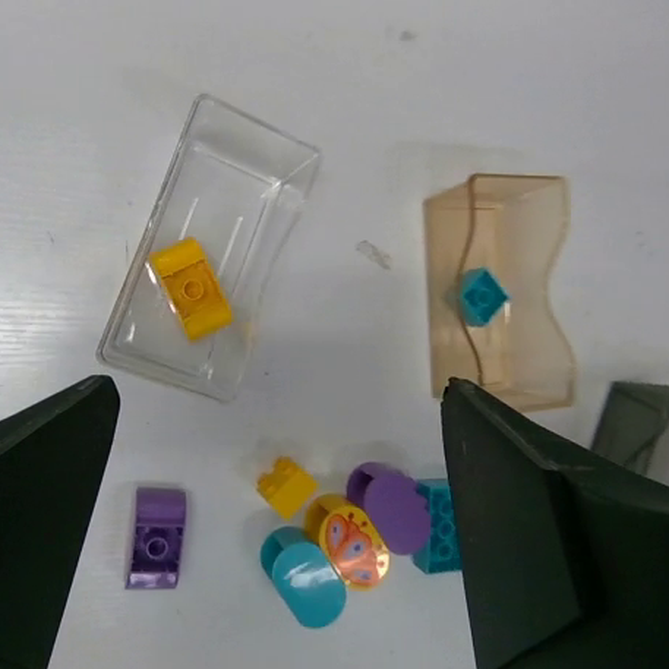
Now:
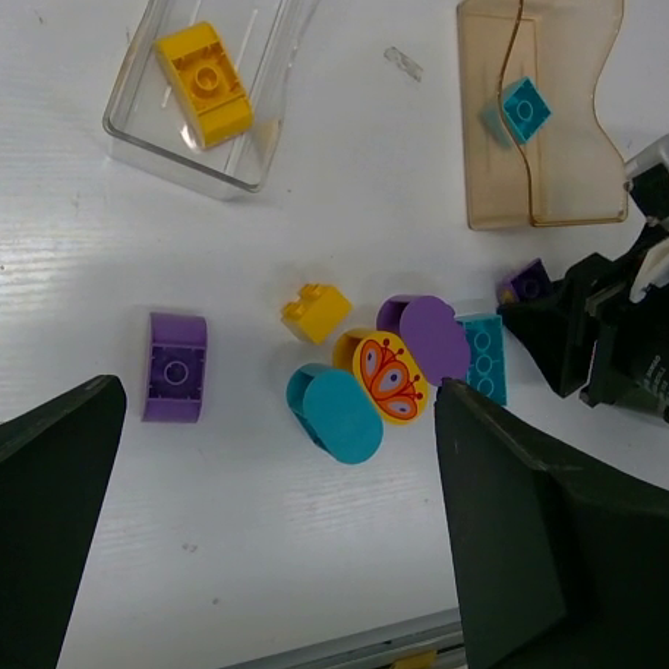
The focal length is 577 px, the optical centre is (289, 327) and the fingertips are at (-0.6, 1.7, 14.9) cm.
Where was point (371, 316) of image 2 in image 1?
[341, 484]
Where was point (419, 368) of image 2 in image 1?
[382, 538]
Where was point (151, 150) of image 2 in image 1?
[140, 359]
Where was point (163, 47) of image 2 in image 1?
[155, 263]
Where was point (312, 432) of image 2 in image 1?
[281, 596]
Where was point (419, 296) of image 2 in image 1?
[384, 469]
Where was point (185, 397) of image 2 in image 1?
[164, 568]
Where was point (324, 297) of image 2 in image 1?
[293, 478]
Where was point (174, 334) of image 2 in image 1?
[157, 510]
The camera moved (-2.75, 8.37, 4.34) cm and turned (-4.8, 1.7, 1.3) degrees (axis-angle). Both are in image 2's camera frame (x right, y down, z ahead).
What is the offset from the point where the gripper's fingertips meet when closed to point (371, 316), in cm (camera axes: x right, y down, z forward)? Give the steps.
Same point in image 1: (341, 484)
Lens distortion: small
Corrected for the turn = (341, 484) rotated by (4.8, -1.7, -1.3) degrees = (326, 432)
Disparity in y = 432 - 316 = 116 px
Pixels from centre = 432 - 327 = 105 px
Depth = (focal length * move down - pixels from centre * move ahead) / disparity = (577 * 8.37 - 105 * 4.34) / 116 = (4829.49 - 455.7) / 116 = 4373.79 / 116 = 37.7 cm
Right of the camera = (x - centre x) * depth / focal length = (371 - 289) * 37.7 / 577 = 5.4 cm
Down from the camera = (y - centre y) * depth / focal length = (316 - 327) * 37.7 / 577 = -0.7 cm
Offset = (right, down, depth) - fingertips = (5.4, -0.7, 37.7) - (-0.6, 1.7, 14.9) = (6.0, -2.4, 22.8) cm
Between the fingers? no
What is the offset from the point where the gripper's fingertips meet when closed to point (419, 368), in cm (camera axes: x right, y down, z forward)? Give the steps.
Same point in image 1: (382, 538)
Lens distortion: small
Corrected for the turn = (382, 538) rotated by (4.8, -1.7, -1.3) degrees = (366, 482)
Disparity in y = 482 - 368 = 114 px
Pixels from centre = 482 - 327 = 155 px
Depth = (focal length * move down - pixels from centre * move ahead) / disparity = (577 * 8.37 - 155 * 4.34) / 114 = (4829.49 - 672.7) / 114 = 4156.79 / 114 = 36.5 cm
Right of the camera = (x - centre x) * depth / focal length = (419 - 289) * 36.5 / 577 = 8.2 cm
Down from the camera = (y - centre y) * depth / focal length = (368 - 327) * 36.5 / 577 = 2.6 cm
Offset = (right, down, depth) - fingertips = (8.2, 2.6, 36.5) - (-0.6, 1.7, 14.9) = (8.8, 0.9, 21.6) cm
Between the fingers? no
